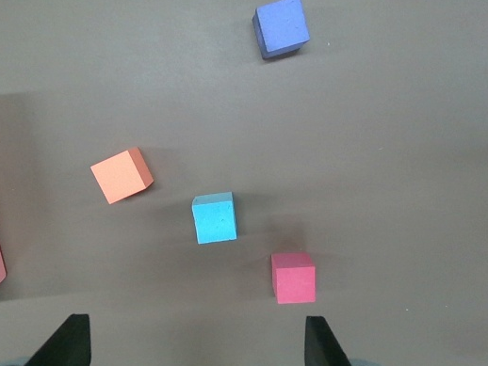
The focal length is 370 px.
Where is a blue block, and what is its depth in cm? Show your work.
Location: (212, 210)
Edges: (211, 194), (217, 240)
Span in pixels = √((217 − 211)² + (240 − 194)²) = 46 px
Real span ≈ 7.1 cm
Distance = focal length × real span ÷ span in pixels = 370 × 7.1 ÷ 46 = 57.1 cm
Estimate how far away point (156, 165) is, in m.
0.57
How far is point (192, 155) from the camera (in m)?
0.57
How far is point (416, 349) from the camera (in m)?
0.64
